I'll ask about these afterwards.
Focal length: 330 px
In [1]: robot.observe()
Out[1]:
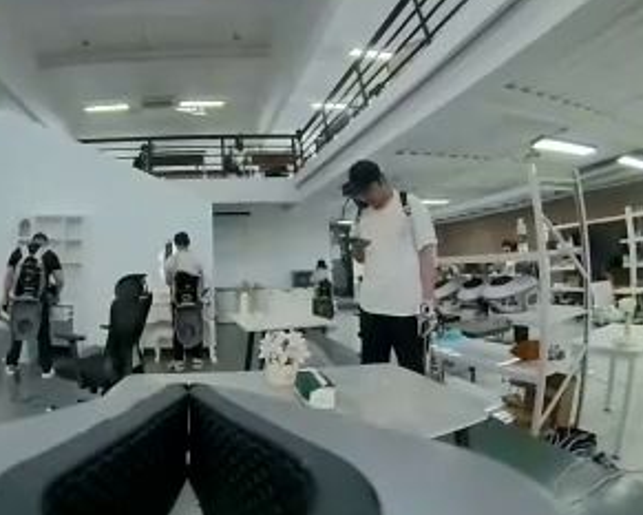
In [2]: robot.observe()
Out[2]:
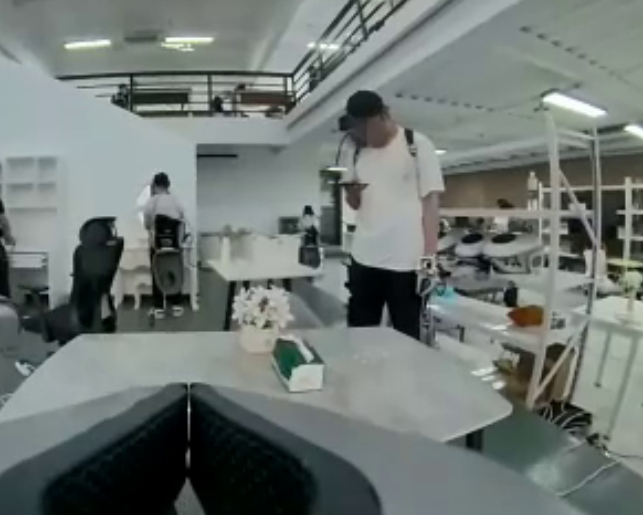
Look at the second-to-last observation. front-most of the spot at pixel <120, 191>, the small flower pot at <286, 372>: small flower pot at <286, 372>
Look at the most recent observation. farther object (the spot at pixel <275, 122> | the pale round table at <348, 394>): spot at pixel <275, 122>
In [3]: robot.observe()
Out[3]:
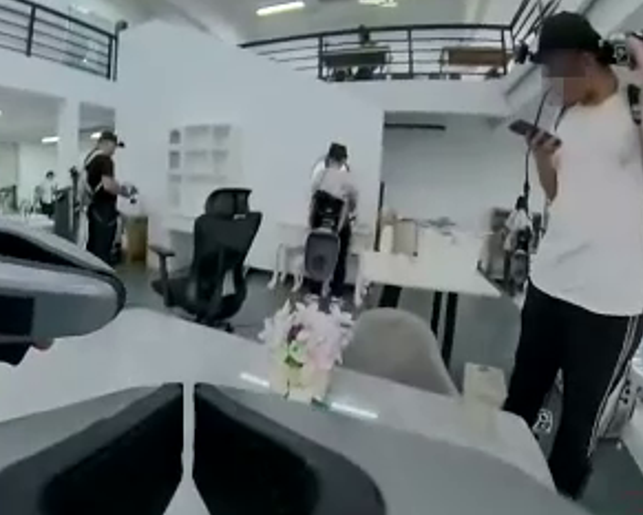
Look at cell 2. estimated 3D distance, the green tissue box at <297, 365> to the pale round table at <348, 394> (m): 0.14
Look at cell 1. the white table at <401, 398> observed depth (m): 1.10
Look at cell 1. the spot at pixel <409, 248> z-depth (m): 1.97
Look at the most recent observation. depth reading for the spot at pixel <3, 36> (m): 2.21
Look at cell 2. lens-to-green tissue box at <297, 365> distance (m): 0.79
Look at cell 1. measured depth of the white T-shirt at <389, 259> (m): 2.00
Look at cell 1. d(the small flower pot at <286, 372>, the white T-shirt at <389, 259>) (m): 1.03
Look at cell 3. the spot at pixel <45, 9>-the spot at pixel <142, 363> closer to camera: spot at pixel <142, 363>
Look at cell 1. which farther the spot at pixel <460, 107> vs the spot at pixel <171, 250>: spot at pixel <171, 250>
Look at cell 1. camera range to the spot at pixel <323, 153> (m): 4.72
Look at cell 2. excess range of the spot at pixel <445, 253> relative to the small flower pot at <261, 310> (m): 1.98
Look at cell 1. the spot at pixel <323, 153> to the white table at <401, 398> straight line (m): 4.10
